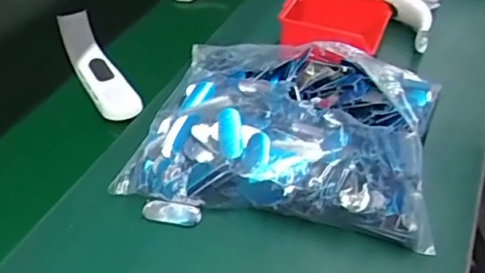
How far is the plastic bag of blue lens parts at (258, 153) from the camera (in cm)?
63.2
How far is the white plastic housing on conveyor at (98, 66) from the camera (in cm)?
74.7
